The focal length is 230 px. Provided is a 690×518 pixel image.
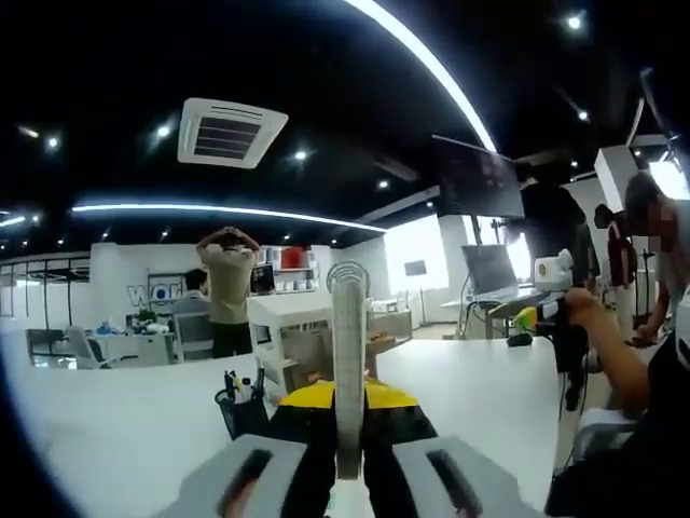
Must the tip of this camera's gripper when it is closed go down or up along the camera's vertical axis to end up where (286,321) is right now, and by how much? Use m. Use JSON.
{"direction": "down", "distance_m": 0.027}

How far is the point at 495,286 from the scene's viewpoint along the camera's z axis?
841mm

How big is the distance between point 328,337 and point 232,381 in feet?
0.654

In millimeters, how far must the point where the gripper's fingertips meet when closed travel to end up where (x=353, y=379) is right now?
54

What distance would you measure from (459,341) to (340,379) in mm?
869

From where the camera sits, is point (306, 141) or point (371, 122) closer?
point (371, 122)

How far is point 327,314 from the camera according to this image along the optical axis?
41.4 centimetres

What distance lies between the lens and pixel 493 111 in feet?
5.933

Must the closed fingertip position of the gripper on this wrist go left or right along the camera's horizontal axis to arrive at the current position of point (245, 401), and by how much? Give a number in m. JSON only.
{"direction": "left", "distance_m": 0.157}

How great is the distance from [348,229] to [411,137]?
3.320 meters

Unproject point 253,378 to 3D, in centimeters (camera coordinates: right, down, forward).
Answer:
(-30.8, 33.8, 63.7)

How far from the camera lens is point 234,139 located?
5.275 ft

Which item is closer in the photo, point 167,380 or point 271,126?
point 167,380

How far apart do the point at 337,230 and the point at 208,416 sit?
555.5 cm

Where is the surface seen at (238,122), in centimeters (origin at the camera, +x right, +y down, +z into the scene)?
(-91.1, -125.0, 141.4)

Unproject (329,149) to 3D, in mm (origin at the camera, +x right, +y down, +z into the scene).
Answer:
(-264, -1668, 2732)

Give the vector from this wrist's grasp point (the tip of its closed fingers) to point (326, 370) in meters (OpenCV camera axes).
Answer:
(-0.040, 0.128, 0.268)

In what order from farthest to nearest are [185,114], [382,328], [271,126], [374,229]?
[374,229]
[271,126]
[185,114]
[382,328]

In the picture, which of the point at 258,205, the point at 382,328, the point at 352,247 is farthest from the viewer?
the point at 352,247

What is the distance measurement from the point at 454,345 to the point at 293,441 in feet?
2.712

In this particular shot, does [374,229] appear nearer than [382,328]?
No

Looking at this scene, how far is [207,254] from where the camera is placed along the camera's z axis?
1627 millimetres

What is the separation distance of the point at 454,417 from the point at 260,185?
3767 mm

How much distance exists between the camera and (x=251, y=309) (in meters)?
0.435

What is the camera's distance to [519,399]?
0.287 metres

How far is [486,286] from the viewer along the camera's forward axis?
82.8 centimetres

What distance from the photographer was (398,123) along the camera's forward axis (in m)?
2.307
